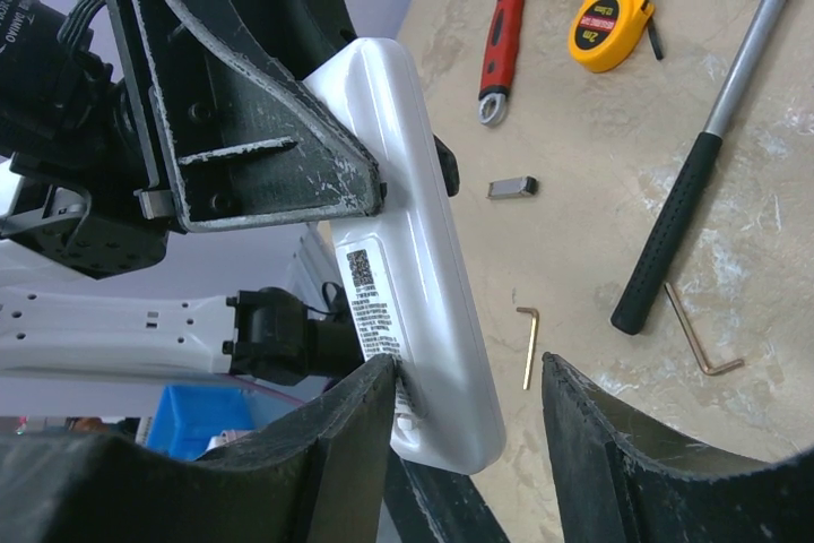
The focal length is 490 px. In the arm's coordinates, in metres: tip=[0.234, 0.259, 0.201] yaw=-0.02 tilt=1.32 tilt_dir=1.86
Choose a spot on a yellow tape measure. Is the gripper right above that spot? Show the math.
Yellow tape measure: pixel (612, 22)
Going straight down, the gripper lands at: (469, 365)
Gap right in the image ~ -0.021 m (measured in the arm's xy plane; from this camera angle, the point appears right of the landing spot)
Gap up in the image ~ 0.268 m
Image right, in the arm's axes = (cos(yaw), sin(yaw)) = (cos(-0.02), sin(-0.02)) = (1.000, -0.020)
Image up, in the arm's axes = (-sin(yaw), cos(yaw)) = (0.020, 1.000)
Move = gap right * image right + gap up * image up = -0.021 * (1.000, -0.020) + 0.268 * (0.020, 1.000) = (-0.016, 0.268) m
Goal = tip + move = (0.234, 0.259) + (-0.016, 0.268) = (0.218, 0.527) m
Distance to move = sqrt((-0.016)**2 + 0.268**2) = 0.268 m
Lined up (within 0.02 m)? 0.268 >= 0.02, so no
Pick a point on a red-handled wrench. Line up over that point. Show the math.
Red-handled wrench: pixel (504, 25)
Going straight down, the gripper lands at: (469, 365)
Gap right in the image ~ -0.129 m (measured in the arm's xy plane; from this camera angle, the point appears right of the landing spot)
Gap up in the image ~ 0.353 m
Image right, in the arm's axes = (cos(yaw), sin(yaw)) = (cos(-0.02), sin(-0.02)) = (1.000, -0.020)
Image up, in the arm's axes = (-sin(yaw), cos(yaw)) = (0.020, 1.000)
Move = gap right * image right + gap up * image up = -0.129 * (1.000, -0.020) + 0.353 * (0.020, 1.000) = (-0.122, 0.356) m
Goal = tip + move = (0.234, 0.259) + (-0.122, 0.356) = (0.112, 0.615) m
Distance to move = sqrt((-0.122)**2 + 0.356**2) = 0.376 m
Lined up to begin with (within 0.02 m)? 0.376 >= 0.02, so no
